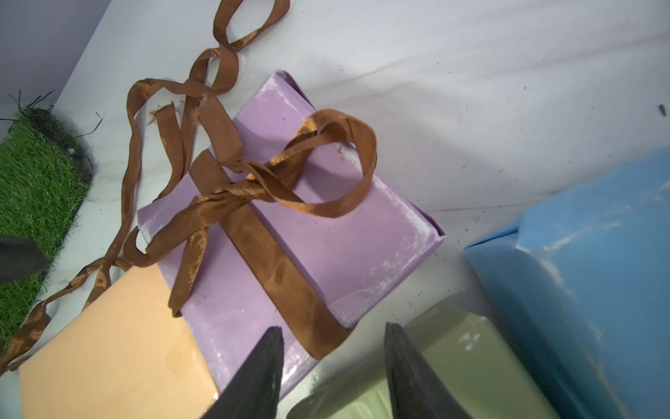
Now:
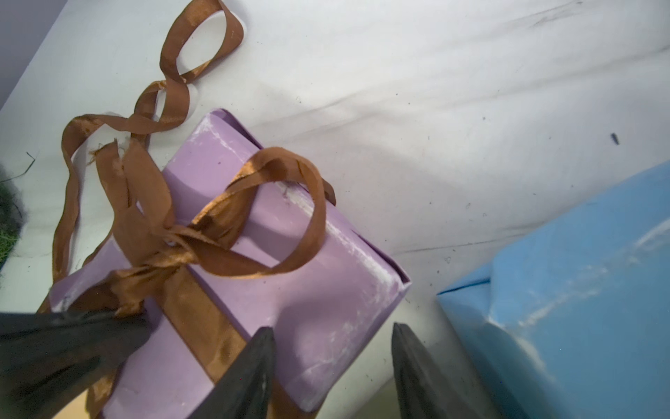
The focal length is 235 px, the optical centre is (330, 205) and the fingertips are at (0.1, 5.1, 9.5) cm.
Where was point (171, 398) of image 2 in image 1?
[232, 305]
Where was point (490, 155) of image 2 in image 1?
[528, 124]
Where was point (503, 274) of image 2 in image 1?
[532, 219]
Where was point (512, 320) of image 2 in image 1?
[538, 246]
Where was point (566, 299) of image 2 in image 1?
[590, 229]
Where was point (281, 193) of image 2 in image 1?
[336, 149]
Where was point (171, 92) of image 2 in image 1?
[224, 58]
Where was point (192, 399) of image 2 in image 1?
[250, 307]
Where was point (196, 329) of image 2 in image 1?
[256, 254]
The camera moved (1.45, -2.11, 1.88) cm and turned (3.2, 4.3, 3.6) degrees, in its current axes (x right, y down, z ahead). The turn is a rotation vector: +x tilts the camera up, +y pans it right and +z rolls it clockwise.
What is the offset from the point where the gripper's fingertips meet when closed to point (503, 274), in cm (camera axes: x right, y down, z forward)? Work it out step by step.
Same point in image 1: (532, 219)
Lens distortion: small
With the camera's turn undone = (532, 219) rotated by (-3.2, -4.3, -3.6) degrees = (505, 220)
Shift in y = 220 − 274 = -54 px
Pixels from centre = 220 − 205 = 15 px
Depth = (focal length × move down − pixels from centre × move ahead) ÷ shift = (235 × (-2.11) − 15 × 1.88) ÷ (-54) = (-495.85 − 28.2) ÷ (-54) = -524.05 ÷ (-54) = 9.7 cm
Right of the camera ≈ 7.1 cm
Down from the camera ≈ 2.7 cm
From the fingertips = (right, down, depth) − fingertips = (7.1, 2.7, 9.7) − (0.1, 5.1, 9.5) = (7.0, -2.4, 0.2) cm
Would the fingertips close on that exact spot? no
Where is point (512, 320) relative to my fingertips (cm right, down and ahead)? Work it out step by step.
Same point in image 1: (538, 246)
Lens distortion: small
With the camera's turn undone = (538, 246) rotated by (-3.2, -4.3, -3.6) degrees = (513, 245)
Shift in y = 245 − 320 = -75 px
Pixels from centre = 245 − 205 = 40 px
Depth = (focal length × move down − pixels from centre × move ahead) ÷ shift = (235 × (-2.11) − 40 × 1.88) ÷ (-75) = (-495.85 − 75.2) ÷ (-75) = -571.05 ÷ (-75) = 7.6 cm
Right of the camera ≈ 5.9 cm
Down from the camera ≈ 3.5 cm
From the fingertips = (right, down, depth) − fingertips = (5.9, 3.5, 7.6) − (0.1, 5.1, 9.5) = (5.8, -1.6, -1.9) cm
Would the fingertips close on that exact spot? no
